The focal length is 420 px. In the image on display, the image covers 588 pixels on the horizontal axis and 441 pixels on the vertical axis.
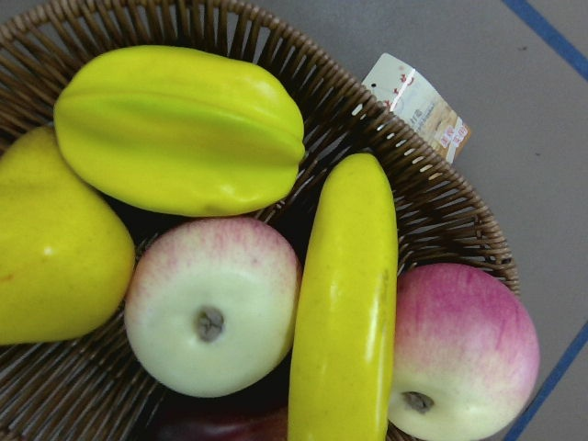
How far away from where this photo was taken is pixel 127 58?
0.164m

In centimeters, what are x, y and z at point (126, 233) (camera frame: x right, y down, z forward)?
(-7.0, 0.6, 17.6)

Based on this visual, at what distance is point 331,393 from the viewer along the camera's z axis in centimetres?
15.5

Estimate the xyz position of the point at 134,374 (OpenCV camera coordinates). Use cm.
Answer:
(-8.8, 8.6, 23.4)

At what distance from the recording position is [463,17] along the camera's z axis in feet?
0.801

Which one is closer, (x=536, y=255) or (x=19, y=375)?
(x=19, y=375)

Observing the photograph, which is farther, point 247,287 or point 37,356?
point 37,356

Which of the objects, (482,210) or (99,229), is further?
(482,210)

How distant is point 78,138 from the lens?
0.533 feet

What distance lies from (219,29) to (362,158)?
85 millimetres

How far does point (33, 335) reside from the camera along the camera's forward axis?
153mm

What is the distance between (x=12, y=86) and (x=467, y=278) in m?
0.219

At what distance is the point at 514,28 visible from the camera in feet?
0.820

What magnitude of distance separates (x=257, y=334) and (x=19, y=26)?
0.510 feet

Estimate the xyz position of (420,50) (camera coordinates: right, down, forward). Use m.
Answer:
(0.071, -0.097, 0.242)

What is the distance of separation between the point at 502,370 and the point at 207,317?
0.402 ft

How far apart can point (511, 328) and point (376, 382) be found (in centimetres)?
6.9

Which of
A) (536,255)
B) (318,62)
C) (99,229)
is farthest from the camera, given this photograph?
(536,255)

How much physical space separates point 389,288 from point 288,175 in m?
0.063

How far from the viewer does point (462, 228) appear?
0.227 metres

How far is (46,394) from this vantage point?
208 mm

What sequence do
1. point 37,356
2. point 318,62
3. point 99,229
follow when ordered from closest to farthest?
point 99,229
point 318,62
point 37,356

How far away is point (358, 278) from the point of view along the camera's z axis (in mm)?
163
